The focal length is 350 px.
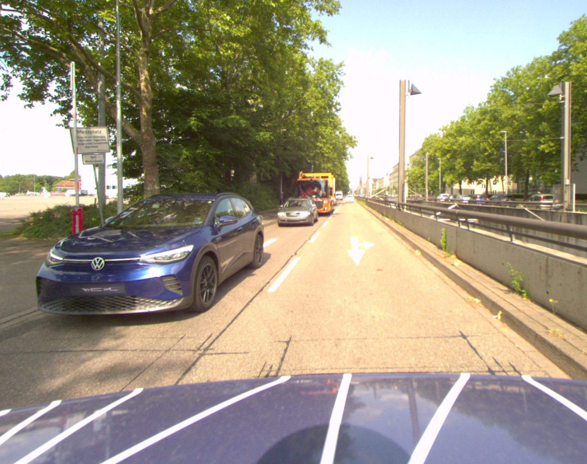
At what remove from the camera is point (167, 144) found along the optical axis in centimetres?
1999

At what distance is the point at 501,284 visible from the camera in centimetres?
479

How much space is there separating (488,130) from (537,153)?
15.3 meters

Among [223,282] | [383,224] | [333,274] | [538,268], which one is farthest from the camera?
[383,224]

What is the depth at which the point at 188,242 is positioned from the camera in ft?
16.1

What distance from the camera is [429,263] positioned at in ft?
24.3

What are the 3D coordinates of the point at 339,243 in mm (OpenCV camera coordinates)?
(1605, 389, 11579)

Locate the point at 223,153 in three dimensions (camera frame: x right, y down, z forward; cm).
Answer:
(-403, -483, 2171)

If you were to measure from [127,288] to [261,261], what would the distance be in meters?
3.88

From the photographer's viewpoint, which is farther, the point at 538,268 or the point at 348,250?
the point at 348,250

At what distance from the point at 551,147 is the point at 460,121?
93.7ft

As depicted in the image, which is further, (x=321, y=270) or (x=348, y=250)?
(x=348, y=250)

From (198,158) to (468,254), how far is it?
15.4 meters

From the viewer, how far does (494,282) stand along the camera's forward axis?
16.5 feet

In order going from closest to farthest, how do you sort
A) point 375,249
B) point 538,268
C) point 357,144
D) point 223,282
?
1. point 538,268
2. point 223,282
3. point 375,249
4. point 357,144

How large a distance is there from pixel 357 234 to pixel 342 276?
7097mm

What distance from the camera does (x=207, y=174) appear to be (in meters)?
22.3

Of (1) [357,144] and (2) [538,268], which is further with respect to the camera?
(1) [357,144]

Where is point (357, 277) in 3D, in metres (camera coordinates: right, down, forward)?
(1.34, 0.91, 7.05)

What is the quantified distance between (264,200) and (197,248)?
28265 millimetres

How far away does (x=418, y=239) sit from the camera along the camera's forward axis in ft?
35.6

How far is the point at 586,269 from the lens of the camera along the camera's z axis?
3.04 m

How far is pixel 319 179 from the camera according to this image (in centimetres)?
2488
